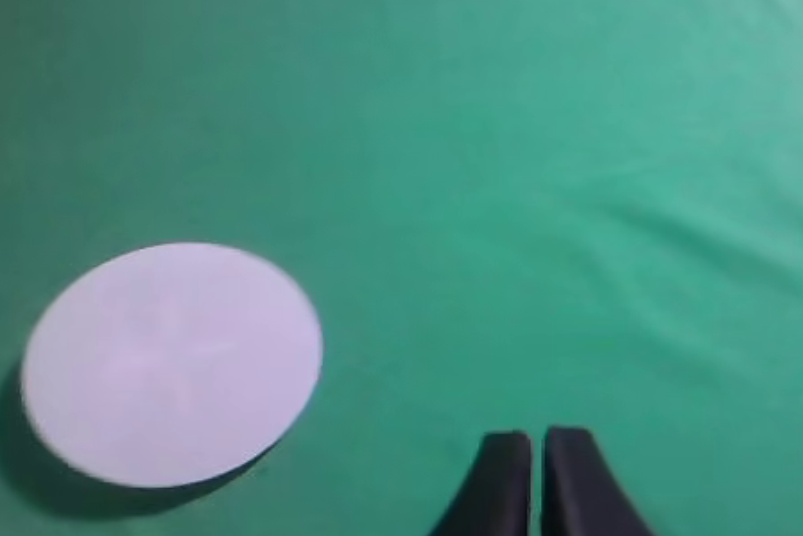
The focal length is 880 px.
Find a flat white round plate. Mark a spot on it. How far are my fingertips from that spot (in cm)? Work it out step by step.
Where the fingertips would meet: pixel (543, 498), depth ≈ 12.0 cm
Flat white round plate: pixel (171, 361), depth ≈ 38.0 cm
Forward = object depth - fingertip depth = 38.0 - 12.0 = 26.0 cm
Right of the fingertips ≈ -15.5 cm
Down from the fingertips ≈ 0.9 cm
Total distance = √(forward² + right² + down²) = √(26.0² + (-15.5)² + 0.9²) = 30.3 cm
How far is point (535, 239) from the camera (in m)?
0.425
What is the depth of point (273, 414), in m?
0.367
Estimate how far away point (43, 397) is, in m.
0.365
